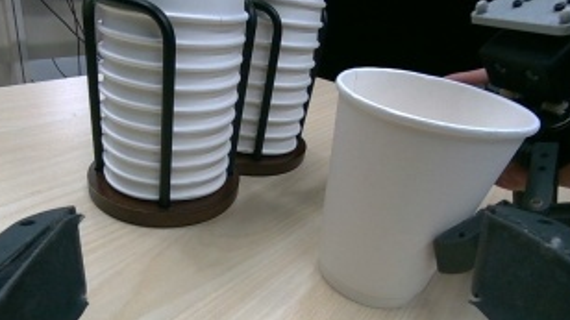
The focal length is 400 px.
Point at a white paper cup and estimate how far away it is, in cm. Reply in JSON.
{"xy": [430, 134], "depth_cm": 15.7}
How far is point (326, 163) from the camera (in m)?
0.367
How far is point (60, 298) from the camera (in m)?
0.077
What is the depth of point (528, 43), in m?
0.189
